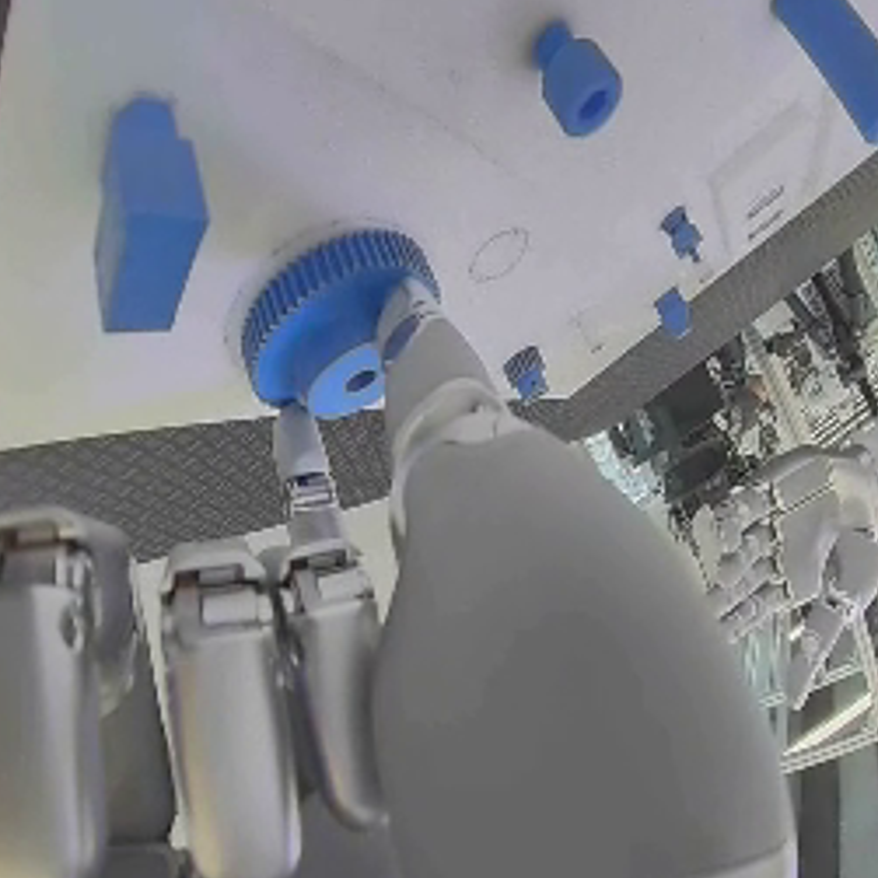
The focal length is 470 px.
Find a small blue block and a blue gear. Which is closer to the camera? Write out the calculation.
Small blue block: pixel (155, 211), depth ≈ 5.4 cm
Blue gear: pixel (306, 334), depth ≈ 12.1 cm
Comparison: 5.4 < 12.1
Closer: small blue block
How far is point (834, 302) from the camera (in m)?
0.648
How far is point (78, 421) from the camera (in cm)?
11.9
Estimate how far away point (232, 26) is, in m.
0.055
